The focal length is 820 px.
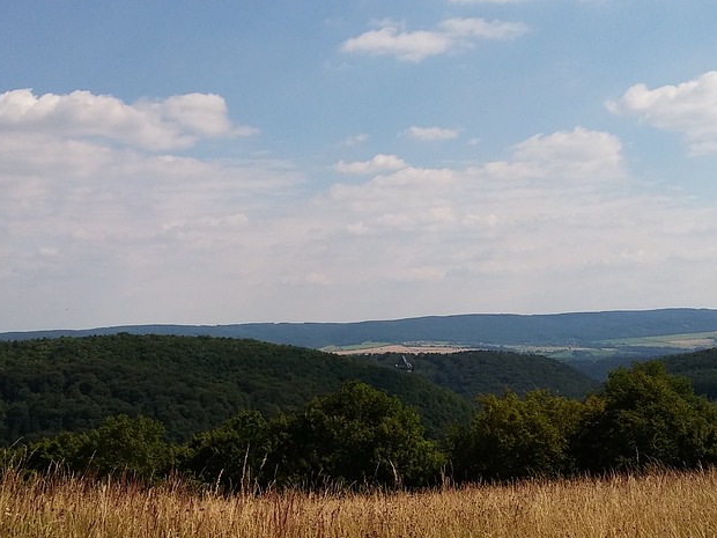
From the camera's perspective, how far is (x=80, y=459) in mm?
44752

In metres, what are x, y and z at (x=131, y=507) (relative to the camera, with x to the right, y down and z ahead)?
(-1.57, 1.67, 5.63)

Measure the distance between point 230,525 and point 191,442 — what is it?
4734 centimetres

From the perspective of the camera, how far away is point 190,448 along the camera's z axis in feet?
154

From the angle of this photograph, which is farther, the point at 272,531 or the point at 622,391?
the point at 622,391

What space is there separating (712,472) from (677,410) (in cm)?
2010

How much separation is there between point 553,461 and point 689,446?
202 inches

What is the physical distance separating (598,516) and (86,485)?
427 centimetres

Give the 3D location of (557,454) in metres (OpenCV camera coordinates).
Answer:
(7.83, 7.32, 31.50)

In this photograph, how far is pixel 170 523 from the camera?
5.16m

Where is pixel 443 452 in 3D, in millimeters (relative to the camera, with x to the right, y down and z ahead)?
(4200, 9129, 39634)

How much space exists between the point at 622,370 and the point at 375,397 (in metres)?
10.4

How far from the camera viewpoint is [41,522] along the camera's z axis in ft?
16.9

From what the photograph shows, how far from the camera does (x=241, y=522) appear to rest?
539 cm

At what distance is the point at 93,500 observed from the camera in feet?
20.0

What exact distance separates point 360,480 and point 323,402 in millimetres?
5956

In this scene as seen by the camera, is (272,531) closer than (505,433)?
Yes

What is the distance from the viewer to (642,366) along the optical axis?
1317 inches

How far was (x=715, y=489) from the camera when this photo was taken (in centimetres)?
864

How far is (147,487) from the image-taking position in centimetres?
693
